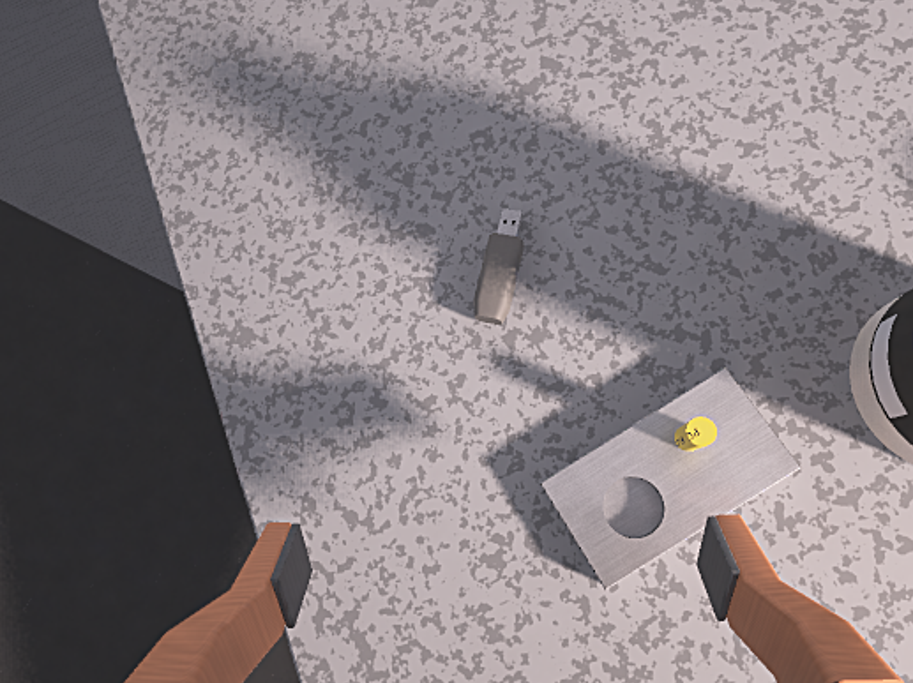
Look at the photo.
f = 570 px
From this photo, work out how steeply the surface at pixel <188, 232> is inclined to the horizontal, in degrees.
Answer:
0
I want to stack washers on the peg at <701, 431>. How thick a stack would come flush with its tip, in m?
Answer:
0.023
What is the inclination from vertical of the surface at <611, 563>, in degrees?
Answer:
90
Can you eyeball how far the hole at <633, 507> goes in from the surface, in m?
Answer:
0.007
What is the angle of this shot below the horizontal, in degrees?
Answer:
71
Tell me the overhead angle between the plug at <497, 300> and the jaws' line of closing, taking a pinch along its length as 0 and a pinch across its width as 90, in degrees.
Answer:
76
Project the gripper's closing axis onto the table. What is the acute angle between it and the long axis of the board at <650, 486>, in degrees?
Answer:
30
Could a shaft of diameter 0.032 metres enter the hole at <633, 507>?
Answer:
Nope
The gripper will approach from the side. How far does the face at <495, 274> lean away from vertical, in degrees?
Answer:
90
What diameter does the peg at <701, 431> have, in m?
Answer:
0.009
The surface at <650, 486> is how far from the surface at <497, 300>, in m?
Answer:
0.090
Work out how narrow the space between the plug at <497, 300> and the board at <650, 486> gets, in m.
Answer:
0.061
